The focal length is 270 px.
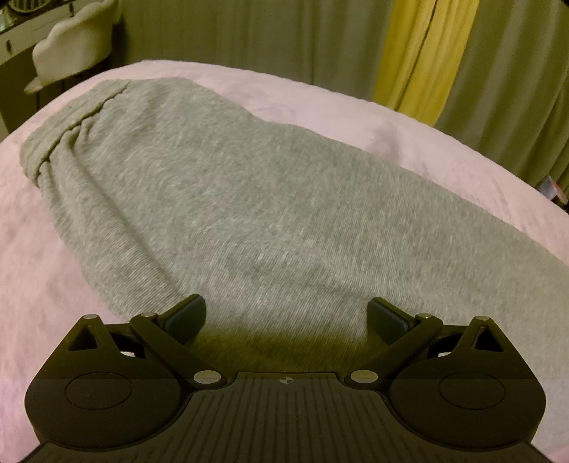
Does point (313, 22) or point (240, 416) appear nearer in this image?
point (240, 416)

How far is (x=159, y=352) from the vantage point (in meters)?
0.068

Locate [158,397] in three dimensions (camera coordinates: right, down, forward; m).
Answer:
(-0.030, 0.038, 0.049)

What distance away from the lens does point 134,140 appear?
0.166m

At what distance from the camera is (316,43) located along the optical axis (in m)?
0.797

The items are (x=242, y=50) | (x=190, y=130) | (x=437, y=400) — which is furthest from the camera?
(x=242, y=50)

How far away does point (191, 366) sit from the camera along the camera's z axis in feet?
0.211

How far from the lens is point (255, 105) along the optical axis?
0.937ft

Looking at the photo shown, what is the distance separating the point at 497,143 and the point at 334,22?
2.724 ft

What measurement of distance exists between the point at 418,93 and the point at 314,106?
797mm

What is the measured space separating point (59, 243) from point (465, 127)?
1.236m

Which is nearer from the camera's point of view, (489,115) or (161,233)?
(161,233)

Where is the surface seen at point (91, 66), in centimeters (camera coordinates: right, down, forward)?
(-93.7, -81.8, 80.1)

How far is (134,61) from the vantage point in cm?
101.5

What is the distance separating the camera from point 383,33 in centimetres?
69.1

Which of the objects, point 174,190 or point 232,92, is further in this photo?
point 232,92

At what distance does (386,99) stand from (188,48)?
89.5 cm

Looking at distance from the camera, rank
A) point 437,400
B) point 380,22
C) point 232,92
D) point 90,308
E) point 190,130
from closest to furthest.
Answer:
point 437,400, point 90,308, point 190,130, point 232,92, point 380,22

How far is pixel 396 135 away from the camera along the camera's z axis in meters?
0.308

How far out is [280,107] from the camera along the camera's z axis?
295mm

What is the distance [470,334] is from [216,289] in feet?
0.405

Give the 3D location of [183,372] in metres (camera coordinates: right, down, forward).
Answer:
(-0.028, 0.036, 0.062)

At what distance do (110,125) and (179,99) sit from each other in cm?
6.2
